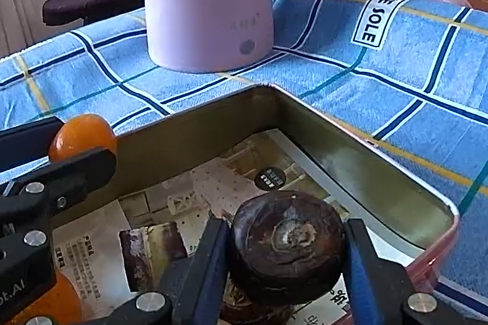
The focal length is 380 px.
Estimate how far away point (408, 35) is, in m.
0.33
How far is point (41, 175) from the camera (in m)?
0.12
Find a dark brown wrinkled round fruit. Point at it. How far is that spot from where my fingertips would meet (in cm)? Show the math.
Where the fingertips would meet: at (285, 235), depth ≈ 12.9 cm
Dark brown wrinkled round fruit: at (285, 253), depth ≈ 10.4 cm
Forward = object depth - fingertip depth = 10.4 - 12.9 = -2.5 cm
Right of the fingertips ≈ 0.0 cm
Down from the fingertips ≈ -0.2 cm
Distance = √(forward² + right² + down²) = √((-2.5)² + 0.0² + (-0.2)²) = 2.5 cm
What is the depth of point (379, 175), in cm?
17.9
